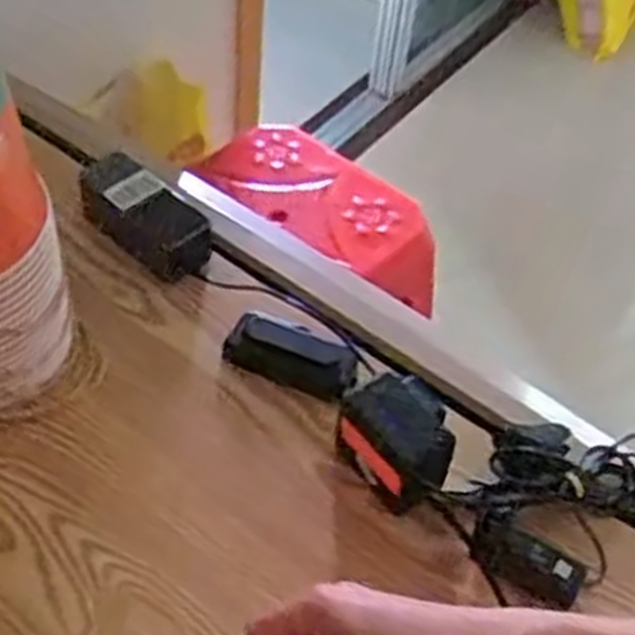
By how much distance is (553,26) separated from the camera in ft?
7.153

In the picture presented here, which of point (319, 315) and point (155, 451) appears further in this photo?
point (319, 315)

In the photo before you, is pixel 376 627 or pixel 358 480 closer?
pixel 376 627

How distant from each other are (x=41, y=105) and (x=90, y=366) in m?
0.346

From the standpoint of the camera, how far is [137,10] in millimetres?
1327

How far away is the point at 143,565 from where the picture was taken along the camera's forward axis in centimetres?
67.0

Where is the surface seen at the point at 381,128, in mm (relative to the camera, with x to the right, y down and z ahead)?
(149, -448, 2344)

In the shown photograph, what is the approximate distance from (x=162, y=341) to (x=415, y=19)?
1472 mm

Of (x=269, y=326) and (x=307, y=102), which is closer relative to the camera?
(x=269, y=326)

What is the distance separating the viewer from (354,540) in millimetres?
701

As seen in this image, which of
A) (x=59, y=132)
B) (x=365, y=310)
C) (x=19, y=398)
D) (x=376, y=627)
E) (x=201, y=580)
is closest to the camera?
(x=376, y=627)

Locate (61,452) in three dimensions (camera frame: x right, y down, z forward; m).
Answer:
(-0.190, 0.100, 0.721)

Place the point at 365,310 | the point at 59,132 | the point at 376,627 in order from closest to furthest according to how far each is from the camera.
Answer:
the point at 376,627 → the point at 365,310 → the point at 59,132

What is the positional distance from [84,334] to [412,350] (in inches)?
10.46

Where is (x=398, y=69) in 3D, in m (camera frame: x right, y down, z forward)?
(0.171, -0.529, 2.108)

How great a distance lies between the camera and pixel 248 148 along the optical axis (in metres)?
1.190

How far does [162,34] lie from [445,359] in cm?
77.4

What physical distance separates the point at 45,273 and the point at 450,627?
1.270 ft

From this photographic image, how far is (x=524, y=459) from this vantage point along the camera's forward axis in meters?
0.714

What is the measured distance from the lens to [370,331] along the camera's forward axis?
0.820 metres

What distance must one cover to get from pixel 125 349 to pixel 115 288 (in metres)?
0.061

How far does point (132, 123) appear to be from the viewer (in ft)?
4.143

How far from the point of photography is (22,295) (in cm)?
68.0
